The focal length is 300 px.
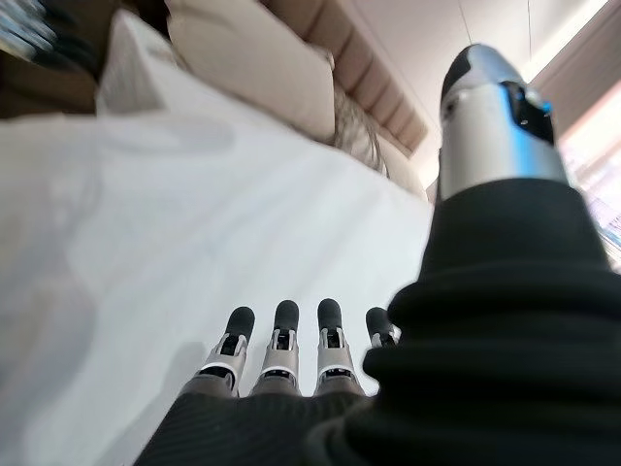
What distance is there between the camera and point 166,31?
791 mm

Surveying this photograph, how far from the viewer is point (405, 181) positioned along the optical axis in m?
1.30

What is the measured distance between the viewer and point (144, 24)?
2.421 ft

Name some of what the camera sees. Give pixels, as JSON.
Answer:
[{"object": "headboard", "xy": [378, 68]}, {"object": "sheet", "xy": [147, 215]}, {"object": "beige pillow", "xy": [253, 68]}]

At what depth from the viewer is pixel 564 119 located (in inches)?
81.27
